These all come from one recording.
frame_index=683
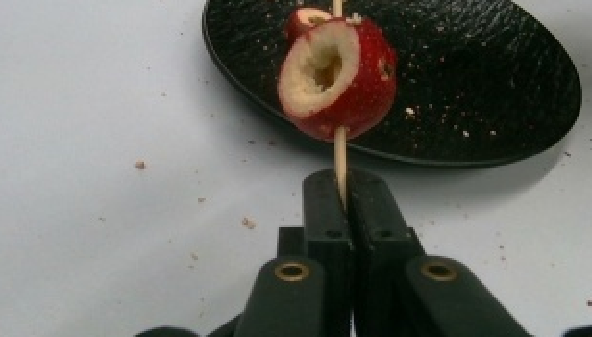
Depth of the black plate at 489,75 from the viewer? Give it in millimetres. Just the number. 239
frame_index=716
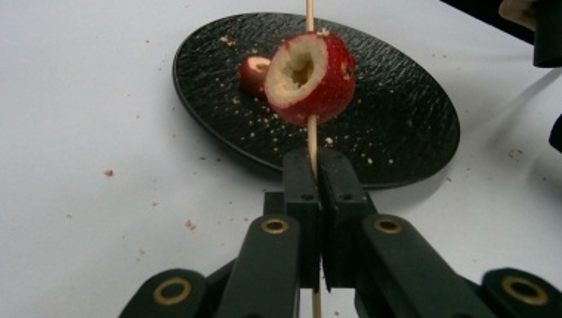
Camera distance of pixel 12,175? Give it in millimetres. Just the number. 159
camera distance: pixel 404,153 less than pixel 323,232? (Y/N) N.
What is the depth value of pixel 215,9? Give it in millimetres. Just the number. 333
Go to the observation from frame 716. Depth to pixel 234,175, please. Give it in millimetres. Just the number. 186
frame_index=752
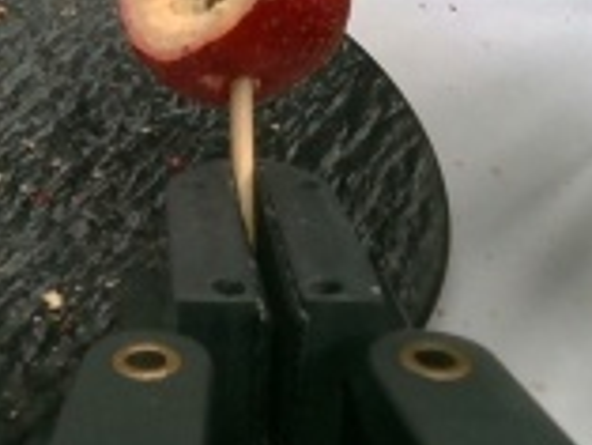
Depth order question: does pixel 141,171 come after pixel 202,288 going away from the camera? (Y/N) Y.
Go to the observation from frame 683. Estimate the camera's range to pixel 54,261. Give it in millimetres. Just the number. 146
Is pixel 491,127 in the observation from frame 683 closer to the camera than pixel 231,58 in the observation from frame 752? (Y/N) N.
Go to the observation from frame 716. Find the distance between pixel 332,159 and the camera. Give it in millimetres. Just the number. 97
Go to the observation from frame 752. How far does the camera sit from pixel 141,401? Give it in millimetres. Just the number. 65
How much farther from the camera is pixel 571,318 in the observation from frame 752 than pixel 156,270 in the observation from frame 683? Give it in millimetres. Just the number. 93
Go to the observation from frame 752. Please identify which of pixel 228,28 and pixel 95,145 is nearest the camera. pixel 228,28
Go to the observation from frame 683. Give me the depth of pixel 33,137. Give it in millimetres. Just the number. 182
